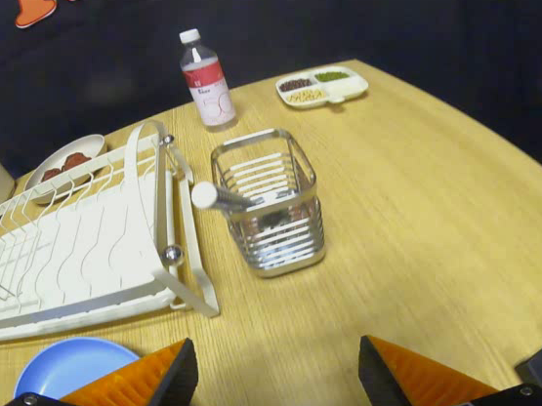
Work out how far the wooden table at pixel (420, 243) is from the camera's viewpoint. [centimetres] 25.4 centimetres
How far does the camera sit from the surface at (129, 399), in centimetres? 8.1 centimetres
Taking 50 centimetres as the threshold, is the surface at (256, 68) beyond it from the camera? yes
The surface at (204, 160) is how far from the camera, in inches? 17.1 inches
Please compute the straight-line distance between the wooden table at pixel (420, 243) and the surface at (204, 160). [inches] 12.0 inches
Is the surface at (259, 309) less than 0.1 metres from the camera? no
